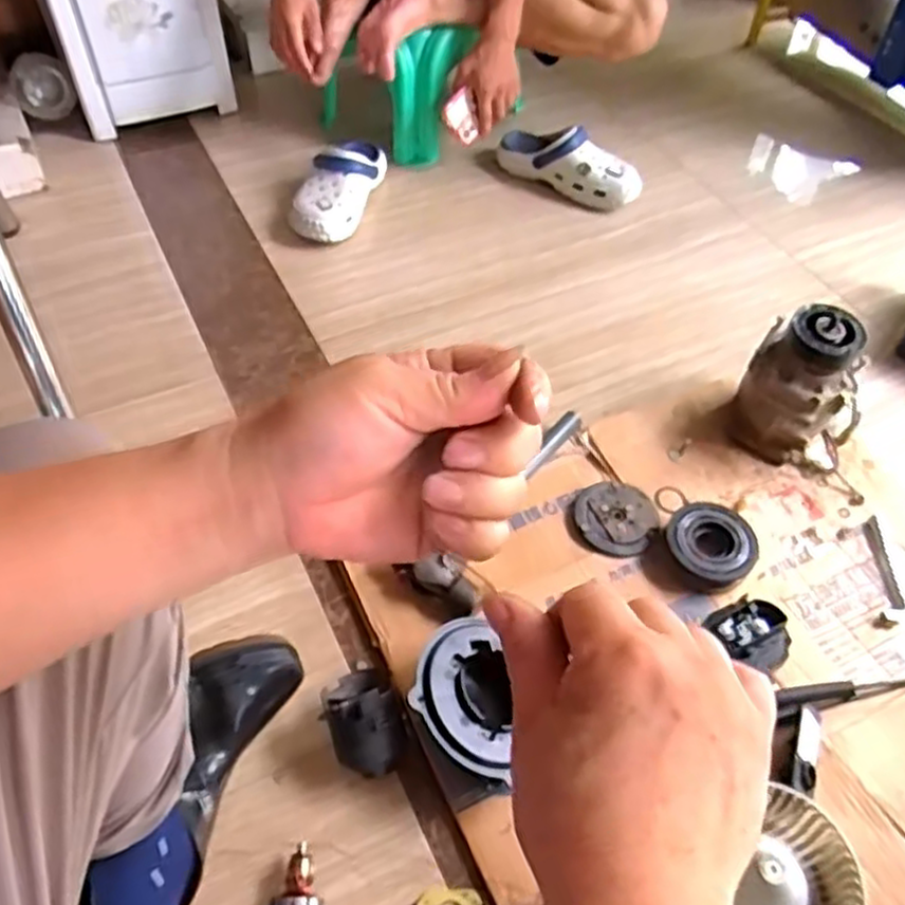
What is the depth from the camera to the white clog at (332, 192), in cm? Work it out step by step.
Opposite edges: (362, 141), (311, 242)
Real span across the view ≈ 19.6 cm
Apparent span = √((362 - 311)² + (242 - 141)²) = 113 px
Focal length ≈ 770 px
Depth = focal length × real span / apparent span = 770 × 19.6 / 113 = 133.6 cm
